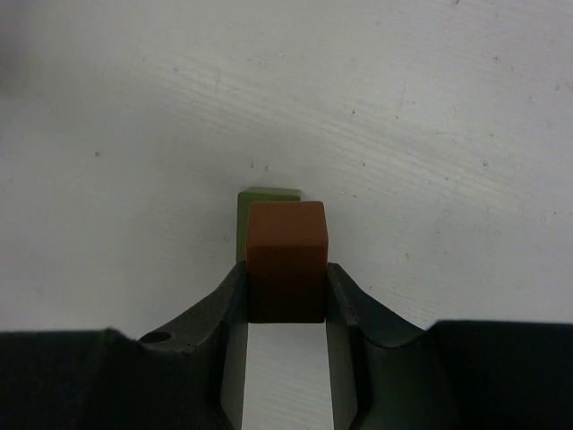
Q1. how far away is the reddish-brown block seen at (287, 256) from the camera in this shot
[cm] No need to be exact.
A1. The reddish-brown block seen at (287, 256) has a depth from the camera of 13 centimetres.

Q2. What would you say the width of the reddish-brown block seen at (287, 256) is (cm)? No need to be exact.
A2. Edge to edge, the reddish-brown block seen at (287, 256) spans 3 centimetres.

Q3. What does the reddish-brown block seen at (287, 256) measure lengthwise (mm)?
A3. The overall length of the reddish-brown block seen at (287, 256) works out to 47 millimetres.

